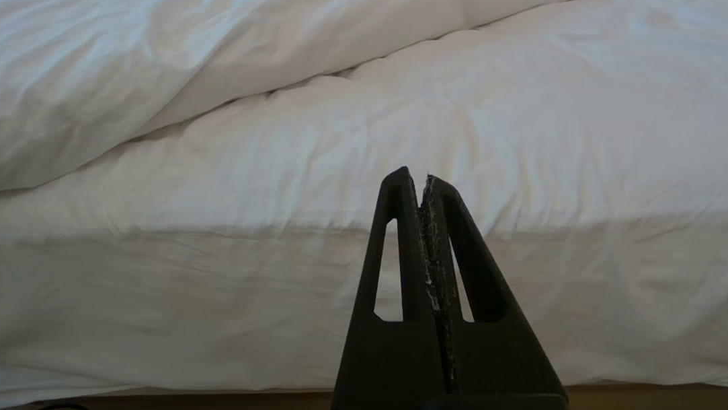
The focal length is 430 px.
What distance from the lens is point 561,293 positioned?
14.65 inches

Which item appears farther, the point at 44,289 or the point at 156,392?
the point at 156,392

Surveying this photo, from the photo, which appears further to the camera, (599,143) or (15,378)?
(15,378)

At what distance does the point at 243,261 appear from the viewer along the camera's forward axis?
378 mm

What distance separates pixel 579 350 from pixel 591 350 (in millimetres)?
12

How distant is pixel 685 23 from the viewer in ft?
1.735

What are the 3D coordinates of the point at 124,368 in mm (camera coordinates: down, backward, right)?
(170, -465, -248)

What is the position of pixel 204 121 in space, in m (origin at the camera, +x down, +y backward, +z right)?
(-0.075, -0.402, -0.143)

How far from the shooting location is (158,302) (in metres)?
0.413

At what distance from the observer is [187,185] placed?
37.5cm

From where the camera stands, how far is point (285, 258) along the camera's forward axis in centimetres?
37.3

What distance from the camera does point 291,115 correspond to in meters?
0.404

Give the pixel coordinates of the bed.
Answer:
(388, 301)

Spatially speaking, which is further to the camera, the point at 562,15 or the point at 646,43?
the point at 562,15

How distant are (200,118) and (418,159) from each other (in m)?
0.201

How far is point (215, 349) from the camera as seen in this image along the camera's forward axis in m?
0.440

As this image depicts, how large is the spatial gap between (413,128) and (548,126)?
0.408ft

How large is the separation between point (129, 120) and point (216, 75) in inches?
3.13
